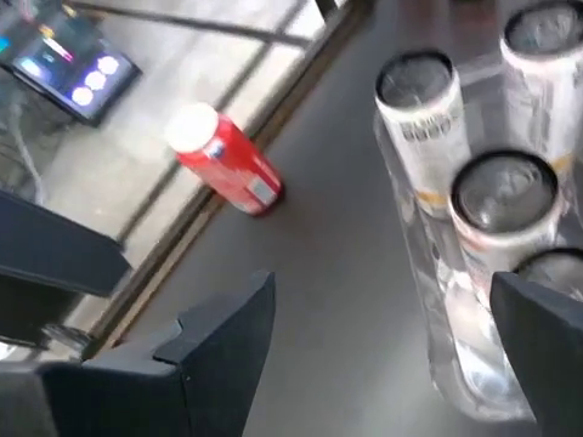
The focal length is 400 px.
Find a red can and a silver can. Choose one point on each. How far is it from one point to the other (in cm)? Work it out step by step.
Red can: pixel (215, 151), depth ≈ 37.6 cm
Silver can: pixel (418, 83), depth ≈ 26.3 cm
Offset in the image plane ≈ 17.6 cm
Depth offset = 37.6 - 26.3 = 11.3 cm
Total distance = sqrt(offset in the image plane^2 + depth offset^2) = sqrt(17.6^2 + 11.3^2) = 20.9 cm
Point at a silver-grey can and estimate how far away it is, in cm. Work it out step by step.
Position in the image: (507, 208)
Edge pixels: (460, 237), (563, 208)
Apparent size = sqrt((563 - 460)^2 + (237 - 208)^2) = 107 px
Real size ≈ 5.3 cm
Distance from the camera = focal length * real size / apparent size = 400 * 5.3 / 107 = 19.8 cm
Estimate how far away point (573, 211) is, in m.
0.345
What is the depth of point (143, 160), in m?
2.112
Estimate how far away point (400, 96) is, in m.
0.264
